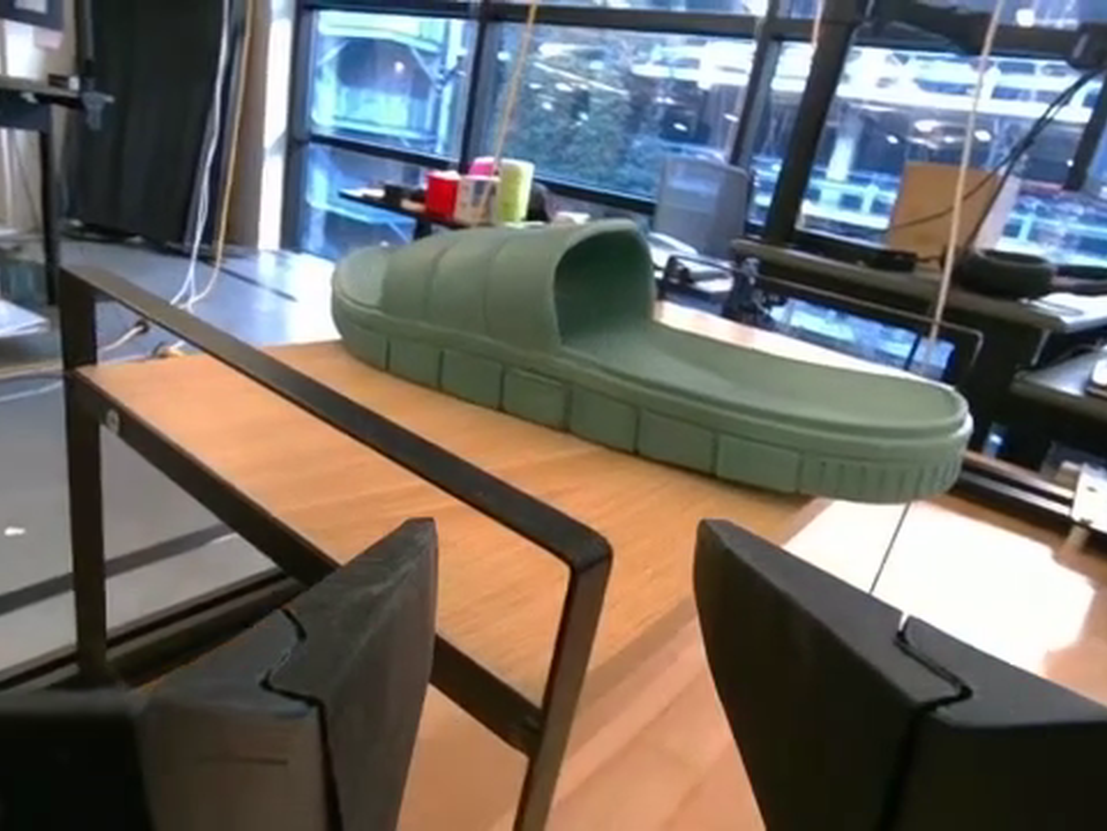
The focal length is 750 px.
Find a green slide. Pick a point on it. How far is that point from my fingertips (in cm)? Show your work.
Where the fingertips would meet: pixel (569, 553), depth: about 11.0 cm
Green slide: pixel (496, 312), depth: about 23.3 cm
Forward = object depth - fingertip depth = 23.3 - 11.0 = 12.3 cm
Right of the fingertips: about -1.1 cm
Down from the fingertips: about -5.3 cm
Straight-line distance = sqrt(forward^2 + right^2 + down^2) = sqrt(12.3^2 + (-1.1)^2 + (-5.3)^2) = 13.4 cm
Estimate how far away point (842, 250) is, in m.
1.083
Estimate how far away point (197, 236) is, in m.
4.205
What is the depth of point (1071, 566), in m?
0.564
